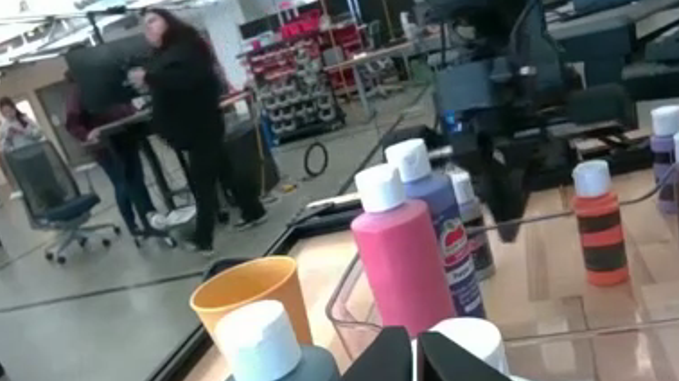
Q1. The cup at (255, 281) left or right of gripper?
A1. left

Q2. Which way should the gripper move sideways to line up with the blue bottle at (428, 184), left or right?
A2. right

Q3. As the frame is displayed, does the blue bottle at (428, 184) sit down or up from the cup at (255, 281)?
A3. up

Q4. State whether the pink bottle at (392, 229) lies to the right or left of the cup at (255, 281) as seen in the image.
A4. right

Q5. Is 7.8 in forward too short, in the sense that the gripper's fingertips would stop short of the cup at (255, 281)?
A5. yep

